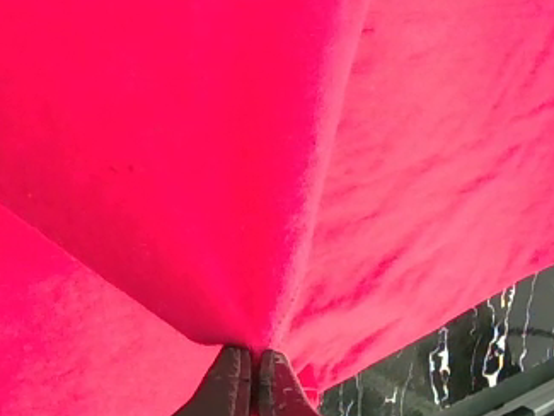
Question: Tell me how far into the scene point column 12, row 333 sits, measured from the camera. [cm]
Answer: 25.0cm

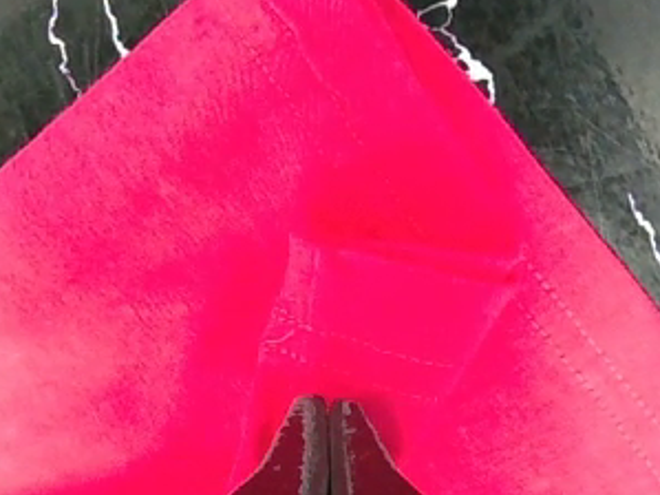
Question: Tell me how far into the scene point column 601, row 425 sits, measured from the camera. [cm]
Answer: 16.9cm

